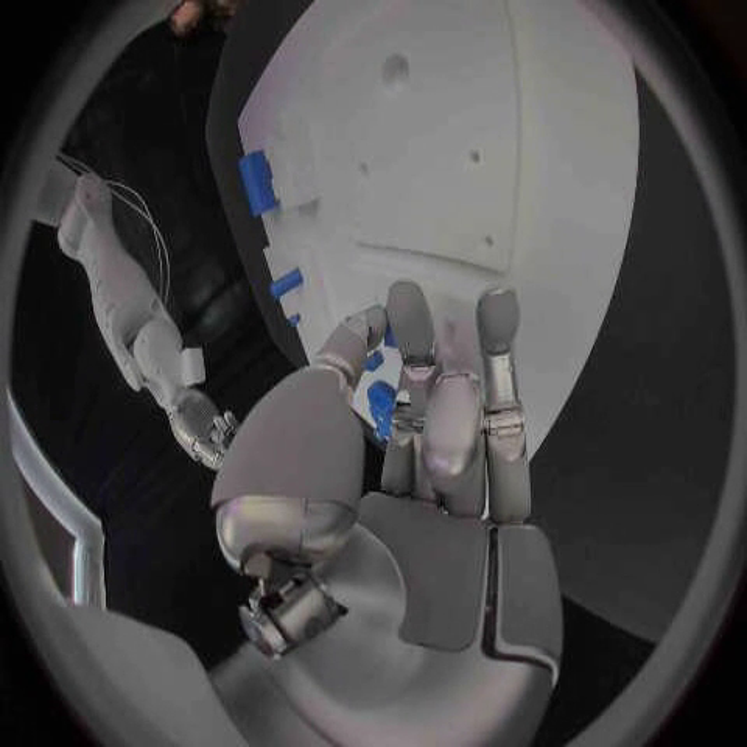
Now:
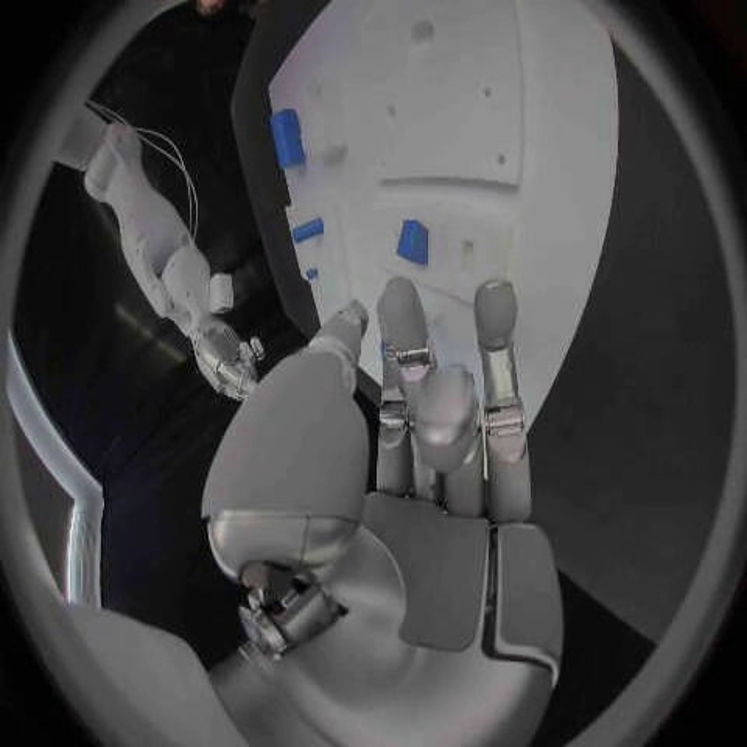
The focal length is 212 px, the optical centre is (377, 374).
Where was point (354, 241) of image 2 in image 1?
[335, 297]
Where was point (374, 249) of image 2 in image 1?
[355, 308]
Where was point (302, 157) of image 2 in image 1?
[275, 204]
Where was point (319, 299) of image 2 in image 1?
[305, 341]
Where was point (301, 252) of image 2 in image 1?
[283, 299]
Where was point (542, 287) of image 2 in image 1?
[529, 369]
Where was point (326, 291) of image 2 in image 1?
[311, 337]
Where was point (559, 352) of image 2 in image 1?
[544, 426]
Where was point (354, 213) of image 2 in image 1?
[332, 270]
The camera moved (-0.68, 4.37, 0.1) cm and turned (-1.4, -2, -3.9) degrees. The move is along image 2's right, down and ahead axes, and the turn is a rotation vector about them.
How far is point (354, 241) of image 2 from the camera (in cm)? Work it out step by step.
In image 1: (335, 297)
Lens distortion: too large to triangulate
Estimated depth ≈ 21.9 cm
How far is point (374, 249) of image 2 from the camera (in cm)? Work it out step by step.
In image 1: (355, 308)
Lens distortion: too large to triangulate
Estimated depth ≈ 20.0 cm
